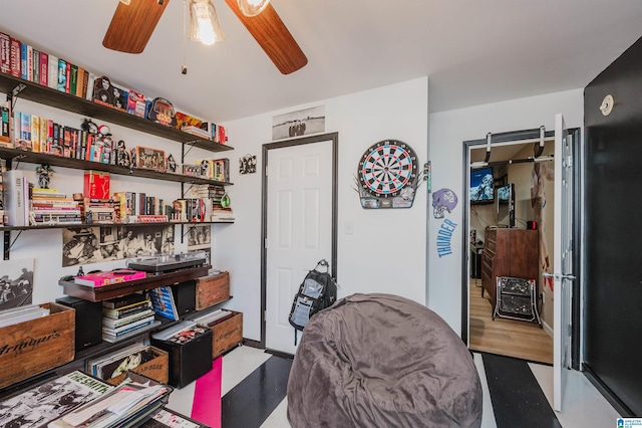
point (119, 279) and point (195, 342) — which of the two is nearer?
point (119, 279)

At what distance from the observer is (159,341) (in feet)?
7.32

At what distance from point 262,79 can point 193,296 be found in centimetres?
200

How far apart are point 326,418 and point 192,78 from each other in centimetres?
242

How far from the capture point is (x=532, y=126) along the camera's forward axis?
2.52m

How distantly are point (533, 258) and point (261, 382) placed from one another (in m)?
3.61

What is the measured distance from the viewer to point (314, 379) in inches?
50.5

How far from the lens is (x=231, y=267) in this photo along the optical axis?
120 inches

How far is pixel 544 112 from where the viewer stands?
2.48 meters

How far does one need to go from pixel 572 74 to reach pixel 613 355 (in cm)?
210

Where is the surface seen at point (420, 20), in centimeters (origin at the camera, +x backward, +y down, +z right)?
(-155, -109, 56)

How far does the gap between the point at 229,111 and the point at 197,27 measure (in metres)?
1.85

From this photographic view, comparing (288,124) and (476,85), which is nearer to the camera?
(476,85)

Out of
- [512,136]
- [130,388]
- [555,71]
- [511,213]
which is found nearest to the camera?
[130,388]

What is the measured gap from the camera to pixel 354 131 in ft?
8.00

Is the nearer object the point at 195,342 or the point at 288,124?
the point at 195,342

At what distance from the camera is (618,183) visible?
191cm

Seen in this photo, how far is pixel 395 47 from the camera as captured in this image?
179 centimetres

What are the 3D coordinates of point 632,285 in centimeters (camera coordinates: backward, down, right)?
(-176, 46, 200)

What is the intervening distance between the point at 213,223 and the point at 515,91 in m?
3.19

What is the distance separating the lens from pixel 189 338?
2279 mm

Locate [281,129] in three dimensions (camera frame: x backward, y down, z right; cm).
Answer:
(-279, -86, -40)

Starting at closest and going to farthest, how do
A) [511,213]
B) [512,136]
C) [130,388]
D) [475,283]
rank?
[130,388], [512,136], [511,213], [475,283]
